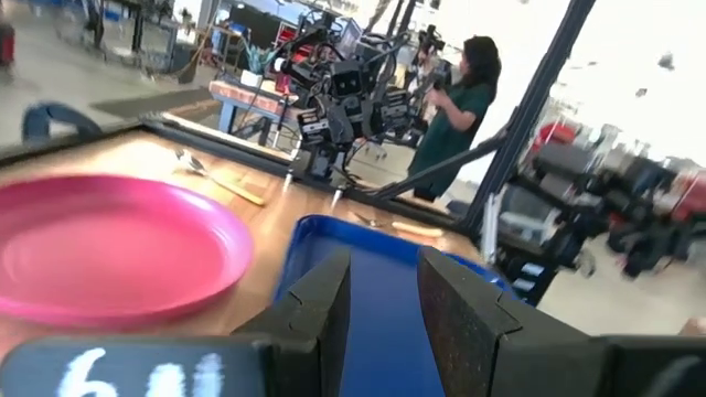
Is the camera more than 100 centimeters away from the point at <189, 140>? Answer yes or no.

no

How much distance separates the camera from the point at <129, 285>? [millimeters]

335 millimeters

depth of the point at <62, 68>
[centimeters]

393.6 centimeters

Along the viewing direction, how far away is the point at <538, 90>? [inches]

27.6 inches

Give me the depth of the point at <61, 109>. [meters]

0.562 meters

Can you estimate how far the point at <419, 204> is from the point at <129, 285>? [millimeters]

649 millimeters

